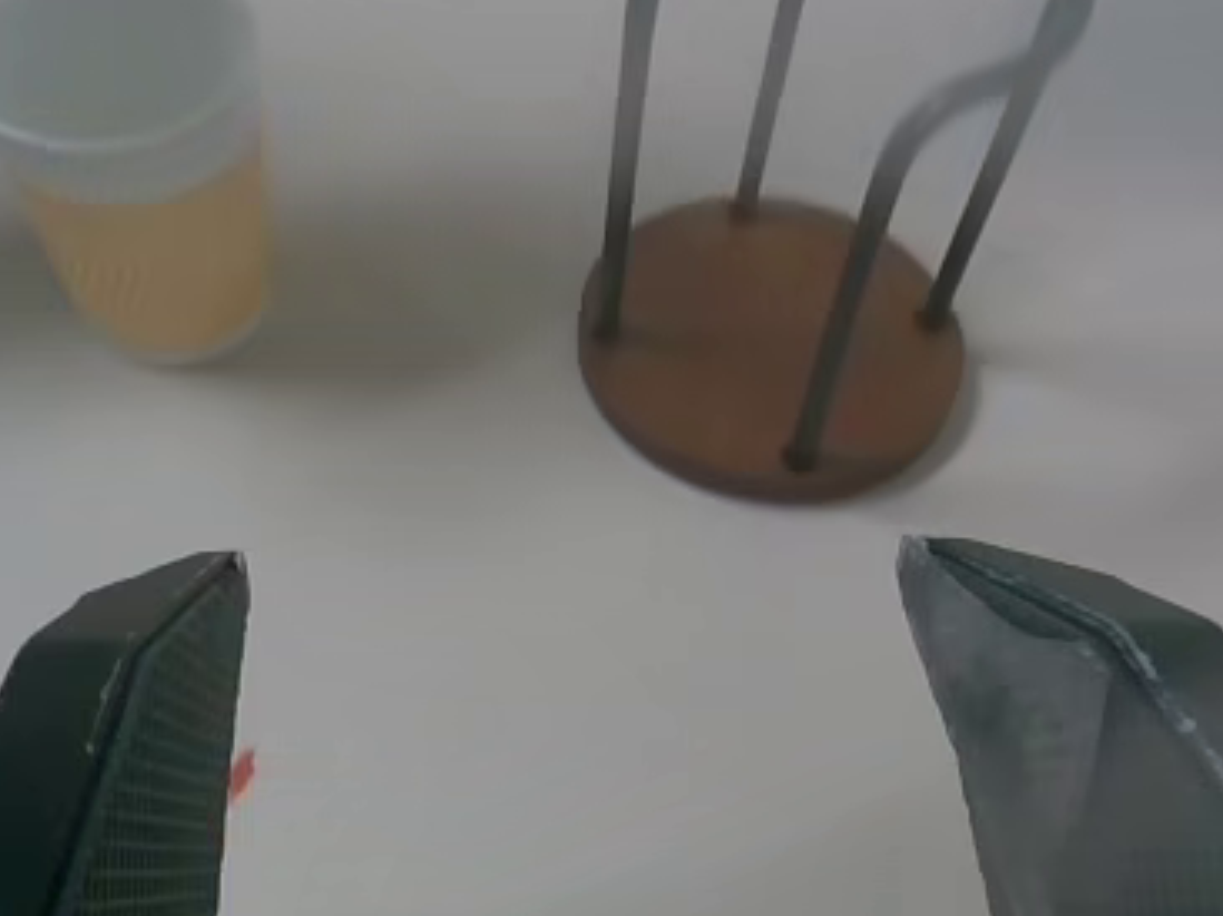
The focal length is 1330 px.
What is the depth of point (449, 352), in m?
0.359
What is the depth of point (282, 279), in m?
0.373
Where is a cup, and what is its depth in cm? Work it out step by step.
Position in the image: (128, 145)
Endpoints: (6, 170), (260, 153)
Size in pixels = √((260 - 6)² + (170 - 153)²) = 255 px
Actual size ≈ 5.9 cm
Distance = focal length · actual size / size in pixels = 1330 · 5.9 / 255 = 30.8 cm
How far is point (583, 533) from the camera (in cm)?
32.7
